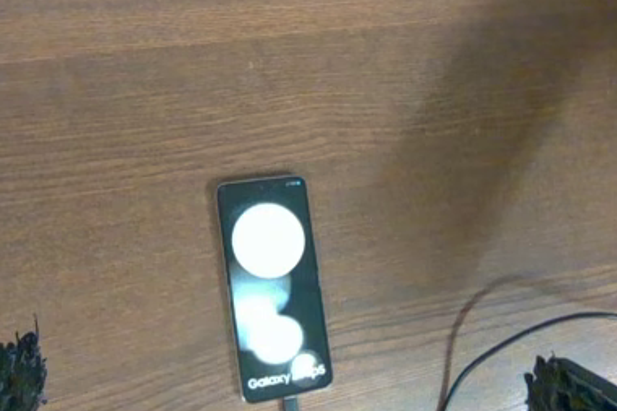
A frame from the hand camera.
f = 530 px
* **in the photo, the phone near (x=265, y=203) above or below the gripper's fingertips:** above
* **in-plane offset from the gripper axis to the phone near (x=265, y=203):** left: 0.02 m; down: 0.11 m
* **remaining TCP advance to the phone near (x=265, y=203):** 0.29 m
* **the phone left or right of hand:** left
